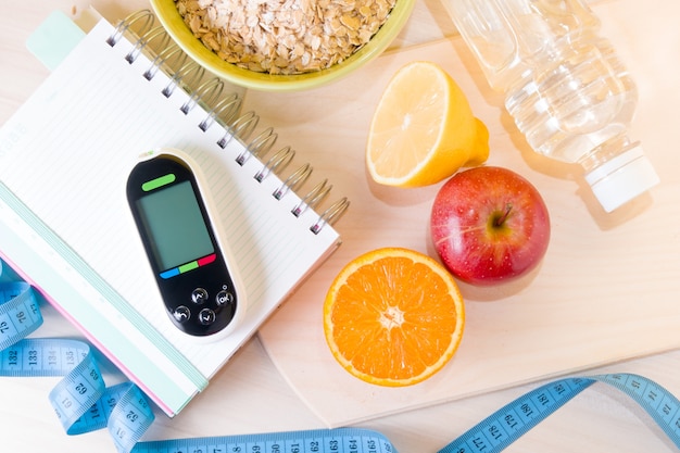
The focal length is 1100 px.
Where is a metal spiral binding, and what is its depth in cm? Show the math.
Location: (224, 114)
Edge pixels: (122, 21), (335, 221)
Size in pixels = sqrt((335 - 122)**2 + (221 - 21)**2) = 292 px
True size ~ 15.1 cm
Distance = focal length * true size / size in pixels = 1100 * 15.1 / 292 = 56.9 cm
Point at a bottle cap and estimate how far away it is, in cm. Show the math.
Location: (622, 178)
Edge pixels: (595, 194), (650, 162)
Size in pixels = sqrt((650 - 595)**2 + (194 - 162)**2) = 64 px
True size ~ 3.1 cm
Distance = focal length * true size / size in pixels = 1100 * 3.1 / 64 = 53.3 cm
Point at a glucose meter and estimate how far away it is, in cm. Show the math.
Location: (186, 242)
Edge pixels: (153, 151), (216, 334)
Size in pixels = sqrt((216 - 153)**2 + (334 - 151)**2) = 194 px
True size ~ 9.6 cm
Distance = focal length * true size / size in pixels = 1100 * 9.6 / 194 = 54.4 cm
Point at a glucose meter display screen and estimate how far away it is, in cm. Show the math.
Location: (175, 225)
Edge pixels: (162, 188), (187, 262)
Size in pixels = sqrt((187 - 162)**2 + (262 - 188)**2) = 78 px
True size ~ 3.9 cm
Distance = focal length * true size / size in pixels = 1100 * 3.9 / 78 = 55.0 cm
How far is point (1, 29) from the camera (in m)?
0.579
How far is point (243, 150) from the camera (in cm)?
55.8
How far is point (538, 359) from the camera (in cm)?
56.7
